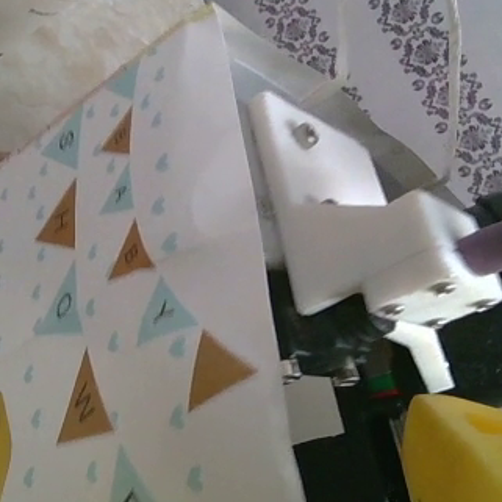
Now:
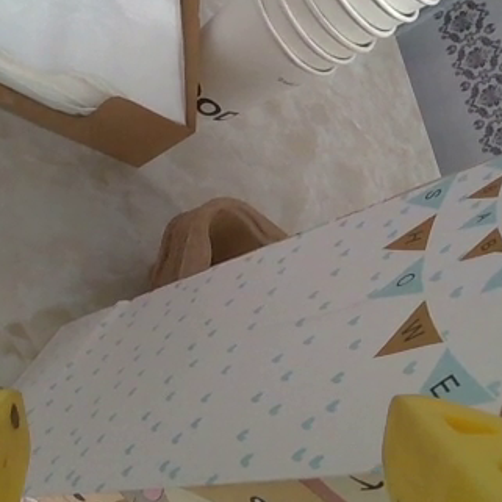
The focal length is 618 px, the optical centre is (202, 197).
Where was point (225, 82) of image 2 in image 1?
out of view
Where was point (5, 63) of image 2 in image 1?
out of view
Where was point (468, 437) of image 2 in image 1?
on the gripper
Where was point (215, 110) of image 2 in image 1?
out of view
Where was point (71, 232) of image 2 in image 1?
out of view
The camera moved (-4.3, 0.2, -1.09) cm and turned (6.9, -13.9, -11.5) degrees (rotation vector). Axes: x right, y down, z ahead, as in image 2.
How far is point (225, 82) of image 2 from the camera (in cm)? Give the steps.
Same point in image 1: out of view, so can't triangulate
Estimated depth ≈ 43.6 cm
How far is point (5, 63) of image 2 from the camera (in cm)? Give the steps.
Same point in image 1: out of view, so can't triangulate
Estimated depth ≈ 32.2 cm
